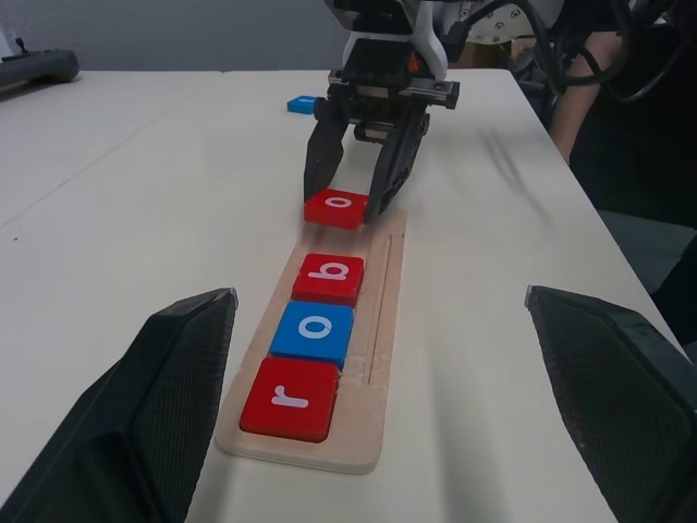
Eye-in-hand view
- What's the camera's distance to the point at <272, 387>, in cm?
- 15 cm
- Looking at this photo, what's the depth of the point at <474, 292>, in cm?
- 20 cm
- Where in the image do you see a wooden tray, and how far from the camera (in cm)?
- <370, 361>, 17 cm
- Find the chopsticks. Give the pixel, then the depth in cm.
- I don't see the chopsticks anywhere in the frame.
